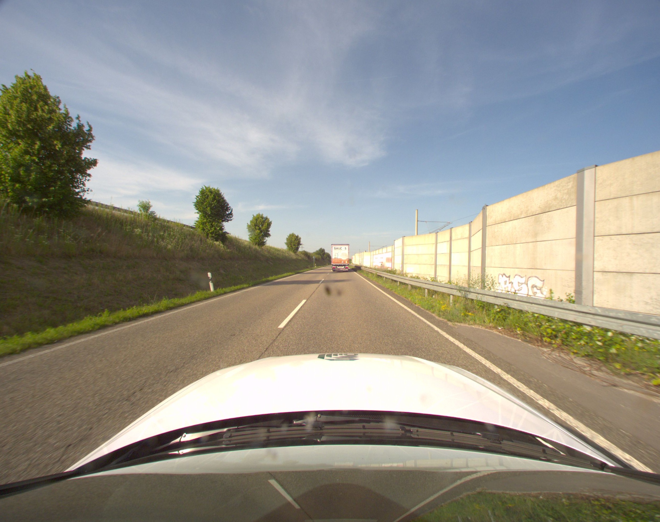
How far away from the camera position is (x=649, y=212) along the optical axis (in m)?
6.23

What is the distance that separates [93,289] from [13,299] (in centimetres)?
240

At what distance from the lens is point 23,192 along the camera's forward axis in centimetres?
1036

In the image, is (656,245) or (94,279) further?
(94,279)

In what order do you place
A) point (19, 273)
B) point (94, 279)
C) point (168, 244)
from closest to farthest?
point (19, 273)
point (94, 279)
point (168, 244)

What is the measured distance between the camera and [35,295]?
281 inches

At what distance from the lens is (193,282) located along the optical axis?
14550 millimetres

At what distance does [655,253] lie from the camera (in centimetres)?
613

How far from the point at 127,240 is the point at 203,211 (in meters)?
12.9

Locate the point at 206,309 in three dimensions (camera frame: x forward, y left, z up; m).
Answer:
(7.69, 4.01, -1.52)

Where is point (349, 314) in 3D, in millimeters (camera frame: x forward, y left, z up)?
(7011, -420, -1537)

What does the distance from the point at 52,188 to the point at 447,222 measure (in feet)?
107

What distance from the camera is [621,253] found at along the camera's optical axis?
21.8ft

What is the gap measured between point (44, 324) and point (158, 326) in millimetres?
3424

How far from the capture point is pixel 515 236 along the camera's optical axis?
1031 centimetres

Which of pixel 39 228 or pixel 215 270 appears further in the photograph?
pixel 215 270

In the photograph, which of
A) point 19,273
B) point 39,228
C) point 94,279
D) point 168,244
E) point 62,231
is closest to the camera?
point 19,273

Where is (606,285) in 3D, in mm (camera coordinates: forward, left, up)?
(6925, -7626, -709)

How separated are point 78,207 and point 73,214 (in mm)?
463

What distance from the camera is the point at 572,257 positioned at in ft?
25.5

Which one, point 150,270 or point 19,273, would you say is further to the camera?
point 150,270

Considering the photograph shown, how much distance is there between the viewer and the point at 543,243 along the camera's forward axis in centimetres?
884

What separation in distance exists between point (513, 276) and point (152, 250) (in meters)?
18.8
